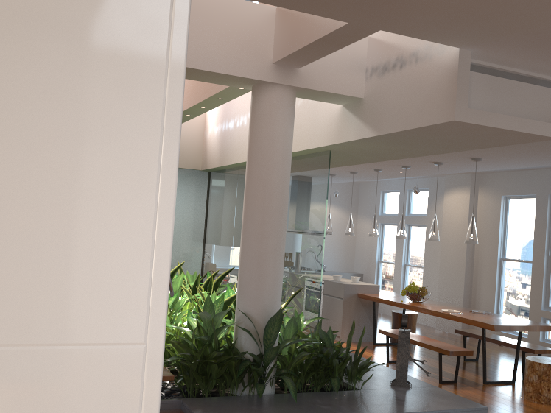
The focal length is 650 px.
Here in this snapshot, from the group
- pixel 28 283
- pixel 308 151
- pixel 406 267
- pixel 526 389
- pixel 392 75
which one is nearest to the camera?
pixel 28 283

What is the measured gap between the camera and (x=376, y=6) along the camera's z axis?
10.9ft

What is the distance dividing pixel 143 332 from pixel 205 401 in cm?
341

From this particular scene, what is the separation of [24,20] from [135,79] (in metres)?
0.18

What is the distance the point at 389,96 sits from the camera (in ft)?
15.1

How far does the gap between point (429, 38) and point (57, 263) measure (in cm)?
318

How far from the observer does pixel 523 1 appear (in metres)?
3.07

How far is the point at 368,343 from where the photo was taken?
30.6 ft

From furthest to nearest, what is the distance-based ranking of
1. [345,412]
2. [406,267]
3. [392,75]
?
1. [406,267]
2. [392,75]
3. [345,412]

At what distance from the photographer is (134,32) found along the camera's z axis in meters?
1.09

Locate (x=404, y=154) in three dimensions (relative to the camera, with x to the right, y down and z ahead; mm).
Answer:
(1112, -452, 5607)

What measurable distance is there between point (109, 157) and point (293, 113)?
378cm

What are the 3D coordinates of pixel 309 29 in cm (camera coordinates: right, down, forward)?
(21, -111, 410)

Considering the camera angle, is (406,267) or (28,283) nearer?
(28,283)

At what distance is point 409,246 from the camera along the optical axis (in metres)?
12.6

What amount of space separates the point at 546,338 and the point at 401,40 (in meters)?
6.36

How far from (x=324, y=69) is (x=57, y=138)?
393 centimetres

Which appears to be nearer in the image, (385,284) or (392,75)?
(392,75)

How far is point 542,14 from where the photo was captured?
3.22m

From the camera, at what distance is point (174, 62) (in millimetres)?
1116

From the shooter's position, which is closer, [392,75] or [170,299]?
[392,75]

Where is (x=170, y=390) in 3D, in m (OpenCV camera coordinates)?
(-0.73, 1.29, 4.61)

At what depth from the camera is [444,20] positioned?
345 cm
